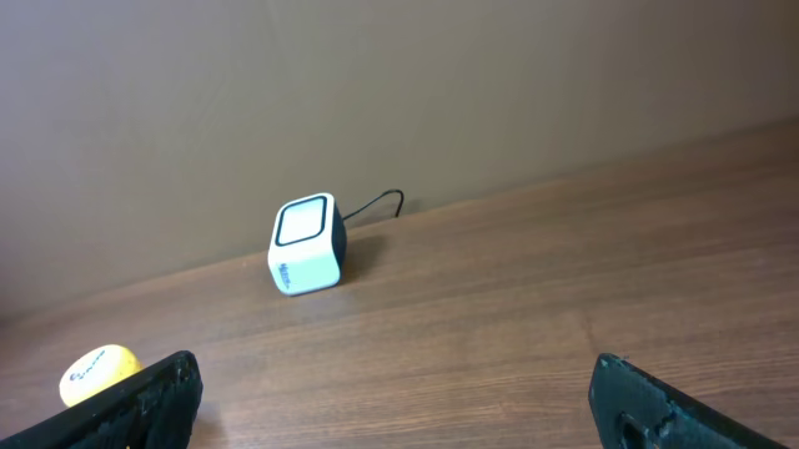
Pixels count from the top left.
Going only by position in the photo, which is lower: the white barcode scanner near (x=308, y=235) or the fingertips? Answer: In the photo, the fingertips appear lower than the white barcode scanner near (x=308, y=235).
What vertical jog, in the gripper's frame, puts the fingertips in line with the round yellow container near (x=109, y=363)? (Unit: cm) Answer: Move 17.7 cm down.
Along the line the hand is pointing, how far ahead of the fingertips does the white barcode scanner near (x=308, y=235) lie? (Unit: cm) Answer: About 39.0 cm.
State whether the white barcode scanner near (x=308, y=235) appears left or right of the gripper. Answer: Going by the photo, left.
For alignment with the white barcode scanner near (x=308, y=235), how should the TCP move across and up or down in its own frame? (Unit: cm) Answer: Move the gripper 11.3 cm left and 15.7 cm down.
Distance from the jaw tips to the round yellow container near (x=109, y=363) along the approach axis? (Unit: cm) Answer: Estimated 18.5 cm.
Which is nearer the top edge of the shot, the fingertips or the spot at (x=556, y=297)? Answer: The spot at (x=556, y=297) is closer to the top edge than the fingertips.
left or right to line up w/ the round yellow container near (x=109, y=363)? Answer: My answer: left.
